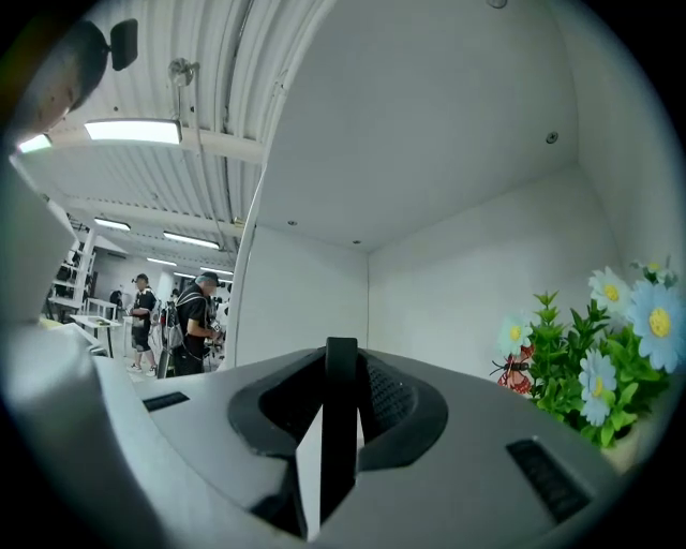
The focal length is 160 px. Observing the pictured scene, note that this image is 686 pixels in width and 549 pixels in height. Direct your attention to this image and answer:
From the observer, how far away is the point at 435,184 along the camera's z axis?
15.9 cm

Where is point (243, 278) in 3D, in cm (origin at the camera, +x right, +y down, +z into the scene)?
(-15.8, 1.1, 23.5)

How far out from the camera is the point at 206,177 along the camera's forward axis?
5.071 ft

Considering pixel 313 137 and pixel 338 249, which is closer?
pixel 313 137

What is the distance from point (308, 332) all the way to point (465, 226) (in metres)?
0.297

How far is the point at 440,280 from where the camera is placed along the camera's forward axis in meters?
0.216

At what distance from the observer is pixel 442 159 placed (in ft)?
0.409

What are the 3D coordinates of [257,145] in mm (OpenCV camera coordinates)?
(-785, -1162, 1169)

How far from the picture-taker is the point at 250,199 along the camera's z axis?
2.091m

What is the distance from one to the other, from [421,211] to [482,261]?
10.5 centimetres

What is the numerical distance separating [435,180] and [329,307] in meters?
0.257

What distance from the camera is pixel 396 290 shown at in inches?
11.27

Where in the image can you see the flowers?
(600,366)

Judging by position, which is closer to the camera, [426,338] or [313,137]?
[313,137]

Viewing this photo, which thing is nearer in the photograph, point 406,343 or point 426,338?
point 426,338

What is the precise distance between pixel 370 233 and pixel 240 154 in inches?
65.68

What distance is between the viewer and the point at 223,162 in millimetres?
1397

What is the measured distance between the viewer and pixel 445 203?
18.4cm
